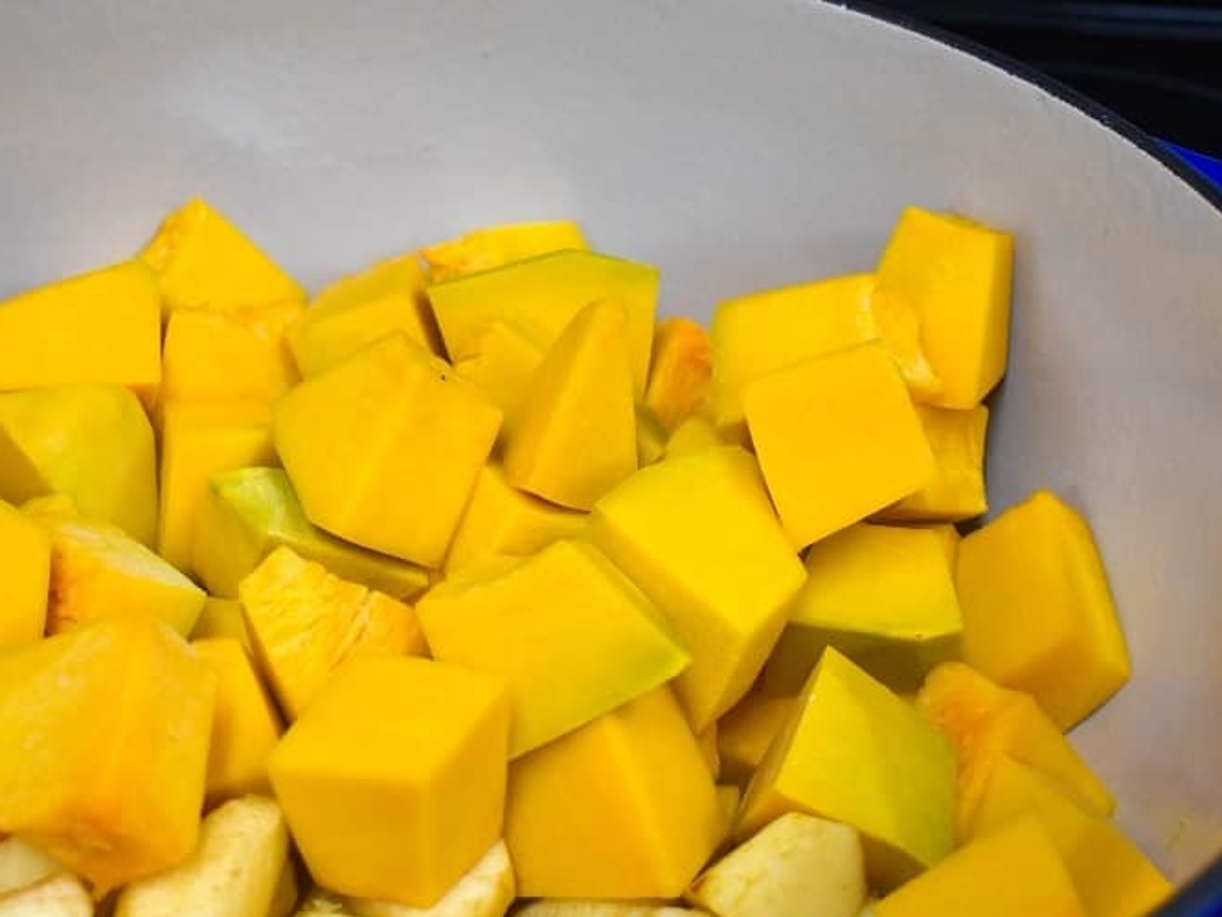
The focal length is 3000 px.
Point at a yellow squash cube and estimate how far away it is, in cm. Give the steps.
Position in the image: (706, 566)
Edge pixels: (673, 462), (741, 697)
Span in the image = sqrt((741 - 673)^2 + (697 - 462)^2) = 245 px
Physical span: about 3.8 cm
Distance from the camera = focal length * physical span / span in the image = 3000 * 3.8 / 245 = 46.5 cm
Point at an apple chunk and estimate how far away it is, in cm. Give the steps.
Position in the image: (787, 884)
Edge pixels: (699, 906), (862, 860)
Span in the image = sqrt((862 - 699)^2 + (906 - 860)^2) = 169 px
Physical span: about 2.5 cm
Distance from the camera = focal length * physical span / span in the image = 3000 * 2.5 / 169 = 44.4 cm
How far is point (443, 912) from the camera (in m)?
0.438
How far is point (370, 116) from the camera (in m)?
0.548
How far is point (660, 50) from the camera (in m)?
0.528
